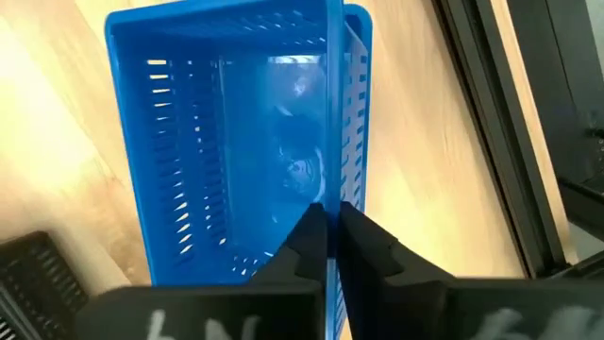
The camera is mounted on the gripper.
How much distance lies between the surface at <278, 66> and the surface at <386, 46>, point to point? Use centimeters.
7.0

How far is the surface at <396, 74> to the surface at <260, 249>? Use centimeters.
13.9

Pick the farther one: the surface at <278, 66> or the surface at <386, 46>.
surface at <386, 46>

